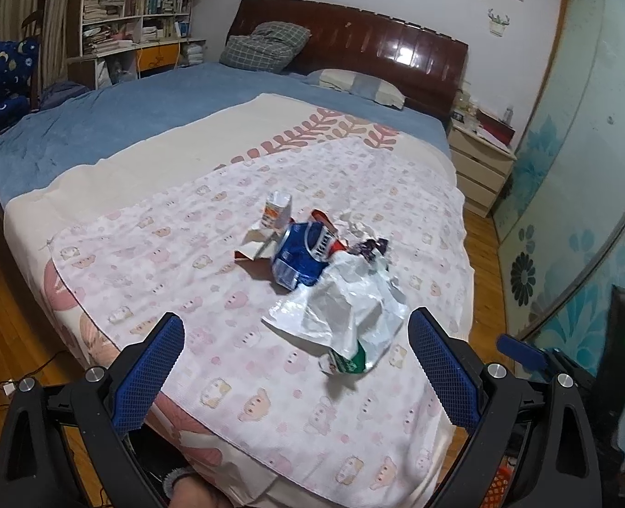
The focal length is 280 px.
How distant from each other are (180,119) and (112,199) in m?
0.54

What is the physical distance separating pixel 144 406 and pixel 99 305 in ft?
0.86

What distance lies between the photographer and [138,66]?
1482 millimetres

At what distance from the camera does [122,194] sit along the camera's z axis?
0.51 m

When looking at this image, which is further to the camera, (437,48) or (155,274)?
(437,48)

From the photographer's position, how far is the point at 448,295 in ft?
1.38

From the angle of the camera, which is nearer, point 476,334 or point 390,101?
point 476,334

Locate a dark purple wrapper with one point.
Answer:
[371,247]

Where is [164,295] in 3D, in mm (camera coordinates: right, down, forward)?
(-177, 52, 305)

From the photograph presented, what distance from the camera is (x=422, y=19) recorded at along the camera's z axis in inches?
52.42

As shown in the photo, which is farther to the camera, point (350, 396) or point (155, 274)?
point (155, 274)

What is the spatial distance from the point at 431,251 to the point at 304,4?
6.855 ft

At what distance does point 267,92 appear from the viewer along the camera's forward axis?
1.25 meters

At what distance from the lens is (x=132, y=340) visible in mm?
242

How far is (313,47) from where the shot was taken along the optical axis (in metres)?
1.63

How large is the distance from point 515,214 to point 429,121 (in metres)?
0.78

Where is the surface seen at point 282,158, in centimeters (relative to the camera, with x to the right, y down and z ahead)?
(-7.8, -25.2, 71.7)

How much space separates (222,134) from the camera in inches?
32.27

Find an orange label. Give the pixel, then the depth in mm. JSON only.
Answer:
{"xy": [278, 209], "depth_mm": 450}
